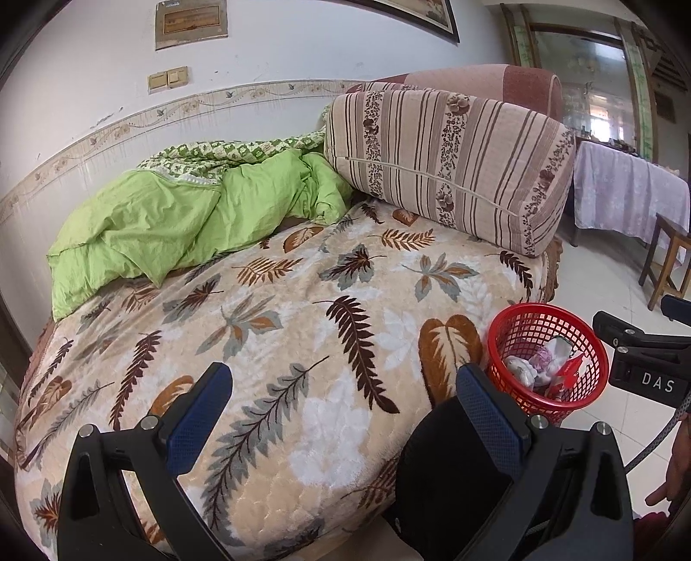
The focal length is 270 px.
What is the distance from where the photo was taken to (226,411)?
27.4 centimetres

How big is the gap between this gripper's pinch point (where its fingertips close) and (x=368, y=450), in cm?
18.0

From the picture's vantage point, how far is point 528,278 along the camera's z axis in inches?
18.04

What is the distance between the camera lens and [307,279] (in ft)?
1.731

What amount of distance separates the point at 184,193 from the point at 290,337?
0.590 meters

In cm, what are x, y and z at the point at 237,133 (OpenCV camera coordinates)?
(-44.3, -64.2, 90.2)

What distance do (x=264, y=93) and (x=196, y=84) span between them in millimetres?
312

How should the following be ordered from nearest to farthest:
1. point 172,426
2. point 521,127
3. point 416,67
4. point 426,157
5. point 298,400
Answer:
point 172,426 → point 298,400 → point 521,127 → point 426,157 → point 416,67

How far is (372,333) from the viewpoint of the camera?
36.8cm

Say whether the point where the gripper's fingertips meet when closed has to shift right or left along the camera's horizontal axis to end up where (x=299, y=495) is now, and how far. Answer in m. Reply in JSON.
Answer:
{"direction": "left", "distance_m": 0.044}

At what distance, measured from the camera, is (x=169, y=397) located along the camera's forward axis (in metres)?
0.290

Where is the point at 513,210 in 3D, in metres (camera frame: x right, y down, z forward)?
(0.347, -0.158, 0.450)

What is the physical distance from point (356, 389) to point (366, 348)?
64mm

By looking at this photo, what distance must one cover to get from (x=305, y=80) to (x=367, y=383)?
1300 millimetres

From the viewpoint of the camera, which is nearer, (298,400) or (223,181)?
(298,400)

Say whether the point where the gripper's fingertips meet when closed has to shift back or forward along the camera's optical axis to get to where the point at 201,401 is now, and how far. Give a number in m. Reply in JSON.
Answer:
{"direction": "back", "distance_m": 0.051}

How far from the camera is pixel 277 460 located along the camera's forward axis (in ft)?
0.741

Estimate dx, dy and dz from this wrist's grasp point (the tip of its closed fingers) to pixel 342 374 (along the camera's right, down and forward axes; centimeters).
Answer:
(-0.2, 7.2, 18.6)

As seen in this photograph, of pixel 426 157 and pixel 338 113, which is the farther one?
pixel 338 113

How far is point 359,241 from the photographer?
0.651 metres

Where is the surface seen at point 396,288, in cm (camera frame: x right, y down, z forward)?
(9.1, 0.2, 46.1)

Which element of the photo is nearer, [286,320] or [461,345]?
[461,345]

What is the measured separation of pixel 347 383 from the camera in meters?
0.305

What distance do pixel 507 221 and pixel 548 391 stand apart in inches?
13.66

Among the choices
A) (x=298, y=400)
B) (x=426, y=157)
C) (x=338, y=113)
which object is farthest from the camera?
(x=338, y=113)

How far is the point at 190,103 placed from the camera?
725mm

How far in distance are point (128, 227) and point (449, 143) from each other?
2.808 feet
